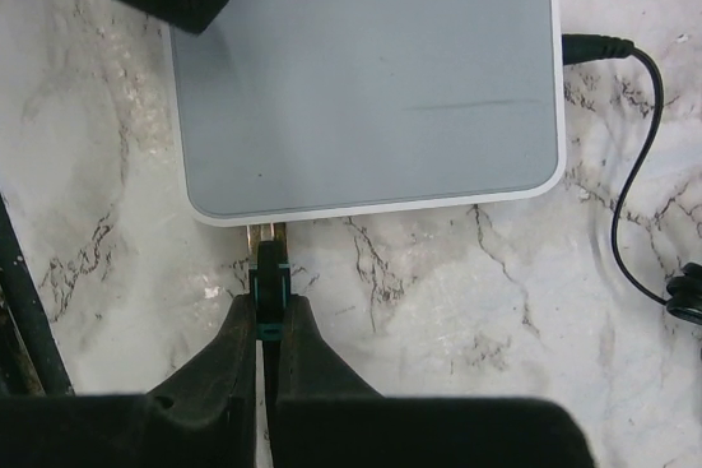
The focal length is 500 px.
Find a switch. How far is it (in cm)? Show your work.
Position in the image: (365, 73)
Edge pixels: (171, 96), (559, 59)
Apparent size = sqrt((559 - 171)^2 + (96 - 59)^2) = 390 px
Physical size: about 10.3 cm
Distance = focal length * physical size / apparent size = 500 * 10.3 / 390 = 13.2 cm
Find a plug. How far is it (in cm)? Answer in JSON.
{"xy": [270, 281], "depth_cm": 14.0}
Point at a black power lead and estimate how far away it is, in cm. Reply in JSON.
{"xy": [658, 95], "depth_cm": 15.4}
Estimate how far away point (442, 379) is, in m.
0.173
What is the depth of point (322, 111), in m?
0.133
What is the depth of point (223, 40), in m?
0.129
